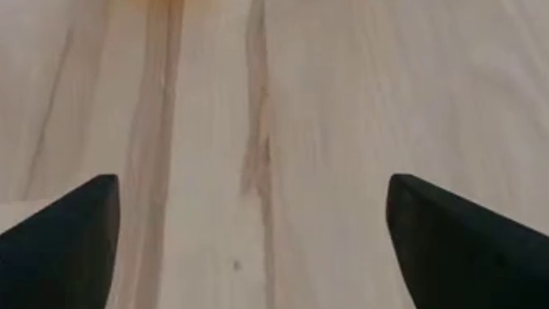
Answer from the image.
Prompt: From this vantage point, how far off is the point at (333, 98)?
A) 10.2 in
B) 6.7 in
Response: A)

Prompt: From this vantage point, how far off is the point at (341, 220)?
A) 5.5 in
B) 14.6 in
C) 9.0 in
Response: C)

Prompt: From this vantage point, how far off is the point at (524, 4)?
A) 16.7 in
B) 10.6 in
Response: B)

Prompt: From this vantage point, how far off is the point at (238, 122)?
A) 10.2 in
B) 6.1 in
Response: A)

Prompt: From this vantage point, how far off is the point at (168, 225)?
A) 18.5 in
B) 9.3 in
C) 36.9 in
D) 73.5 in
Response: B)

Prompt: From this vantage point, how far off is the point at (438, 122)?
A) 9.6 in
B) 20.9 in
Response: A)

